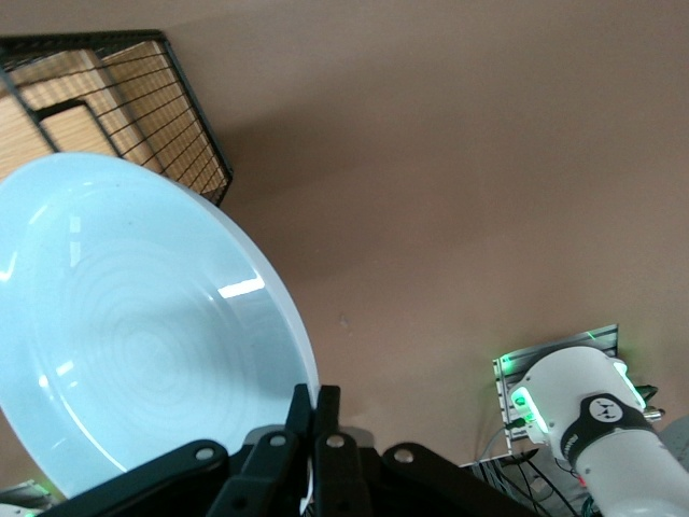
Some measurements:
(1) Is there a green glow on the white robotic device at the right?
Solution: Yes, there is.
(2) Range to the spot at <357, 280>? Tell me briefly.
Solution: 559 mm from the camera.
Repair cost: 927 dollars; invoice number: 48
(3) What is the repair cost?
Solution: 927 dollars
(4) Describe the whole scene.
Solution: A black gripper reaches up from the bottom edge beside a large, shiny, pale bluish-white round dish. A black wire mesh basket with wood-toned contents sits at the top left, and a white robotic device with green lights and cables is at the lower right. The background is a plain brownish surface.
(5) Of the two, the plate located at <129, 323> and the spot at <479, 427>, which is closest to the camera? Tell me briefly.
Solution: The plate located at <129, 323> is nearer the lens.
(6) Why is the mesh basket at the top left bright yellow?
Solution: The mesh basket is actually black, not bright yellow.
(7) Determine the distance from the plate located at <129, 323> to the spot at <166, 297>. Tell me briefly.
Solution: Around 27 mm.
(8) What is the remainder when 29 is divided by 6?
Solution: The remainder is 5.
